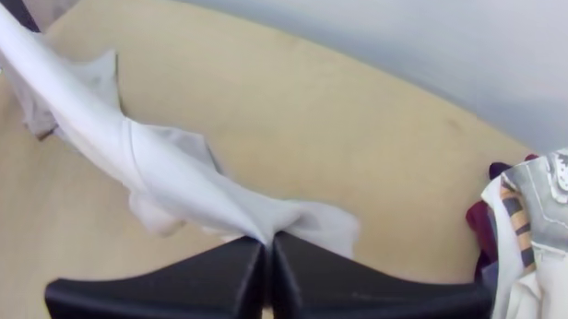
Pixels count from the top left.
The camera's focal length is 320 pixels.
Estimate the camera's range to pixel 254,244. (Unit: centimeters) approx. 8.7cm
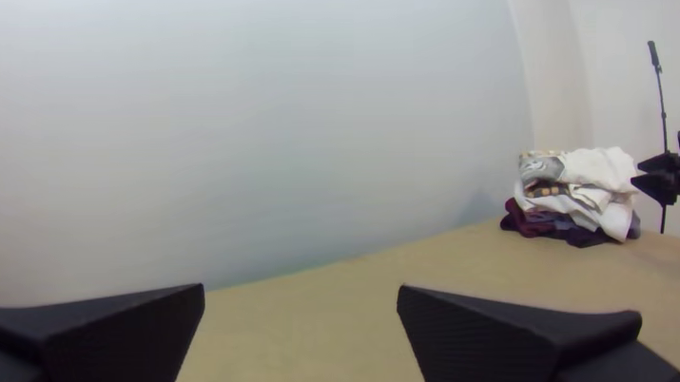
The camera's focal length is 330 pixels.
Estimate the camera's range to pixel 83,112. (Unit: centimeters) approx. 41.4cm
